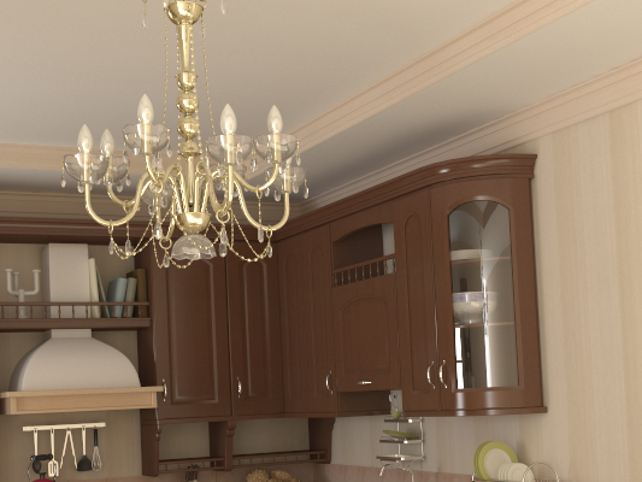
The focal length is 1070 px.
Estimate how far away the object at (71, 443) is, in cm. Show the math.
Edges: (68, 428), (78, 471)
Actual size ≈ 22.8 cm
Size in the image = sqrt((78 - 68)^2 + (471 - 428)^2) = 44 px
Depth = focal length * actual size / size in the image = 1070 * 22.8 / 44 = 554.5 cm
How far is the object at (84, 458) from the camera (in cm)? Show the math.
Edges: (84, 428), (84, 471)
Actual size ≈ 22.4 cm
Size in the image = 471 - 428 = 43 px
Depth = focal length * actual size / size in the image = 1070 * 22.4 / 43 = 557.4 cm
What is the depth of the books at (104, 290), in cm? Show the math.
Edges: (97, 263), (106, 317)
Actual size ≈ 28.3 cm
Size in the image = sqrt((106 - 97)^2 + (317 - 263)^2) = 55 px
Depth = focal length * actual size / size in the image = 1070 * 28.3 / 55 = 550.6 cm
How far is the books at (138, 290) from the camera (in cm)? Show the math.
Edges: (136, 268), (138, 317)
Actual size ≈ 25.8 cm
Size in the image = sqrt((138 - 136)^2 + (317 - 268)^2) = 49 px
Depth = focal length * actual size / size in the image = 1070 * 25.8 / 49 = 563.4 cm
